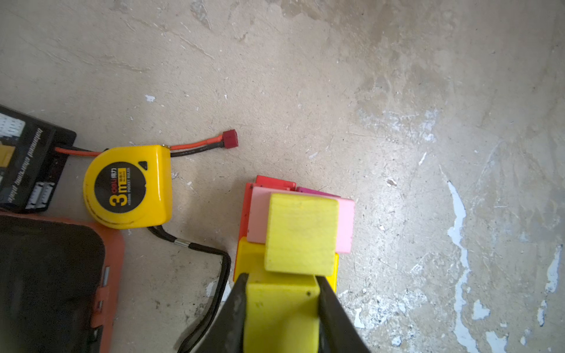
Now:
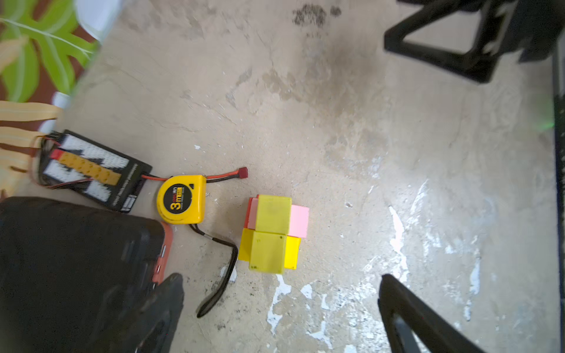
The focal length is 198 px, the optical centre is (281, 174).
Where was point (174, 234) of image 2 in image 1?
[127, 240]
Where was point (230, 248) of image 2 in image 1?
[219, 256]
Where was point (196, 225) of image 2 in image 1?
[160, 226]
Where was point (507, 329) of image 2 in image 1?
out of view
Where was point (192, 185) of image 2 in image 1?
[143, 164]
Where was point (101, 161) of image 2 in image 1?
out of view
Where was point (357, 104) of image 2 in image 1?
[404, 24]
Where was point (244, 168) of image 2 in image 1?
[232, 132]
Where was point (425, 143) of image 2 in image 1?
[499, 87]
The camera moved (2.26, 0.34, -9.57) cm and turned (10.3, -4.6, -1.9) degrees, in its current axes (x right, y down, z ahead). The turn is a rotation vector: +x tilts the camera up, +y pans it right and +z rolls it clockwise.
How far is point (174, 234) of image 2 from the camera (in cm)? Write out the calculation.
In image 1: (127, 240)
Lens distortion: small
Without the rotation = (127, 240) rotated by (-10.3, 4.6, 1.9) degrees = (138, 272)
Disparity in y = 272 - 234 = 38 px
Pixels from centre = 272 - 174 = 98 px
Depth = (focal length · move down - pixels from centre · move ahead) / disparity = (198 · 0.34 - 98 · (-9.57)) / 38 = (67.32 - (-937.86)) / 38 = 1005.18 / 38 = 26.5 cm
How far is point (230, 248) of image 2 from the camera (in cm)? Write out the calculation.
In image 1: (219, 256)
Lens distortion: small
Without the rotation = (219, 256) rotated by (-10.3, 4.6, 1.9) degrees = (228, 297)
Disparity in y = 297 - 248 = 49 px
Pixels from centre = 297 - 174 = 123 px
Depth = (focal length · move down - pixels from centre · move ahead) / disparity = (198 · 0.34 - 123 · (-9.57)) / 49 = (67.32 - (-1177.11)) / 49 = 1244.43 / 49 = 25.4 cm
